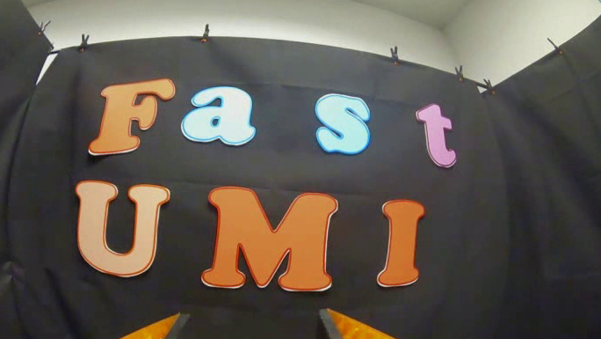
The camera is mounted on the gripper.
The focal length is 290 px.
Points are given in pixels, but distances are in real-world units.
The spot at column 361, row 171 and the spot at column 325, row 48 sit about 66.4 centimetres from each other.
The photo places the spot at column 361, row 171 at a depth of 82.2 centimetres.
The range from the camera to the spot at column 343, row 118 is 90.3 centimetres.
The spot at column 206, row 120 has a depth from the camera of 81.7 centimetres.
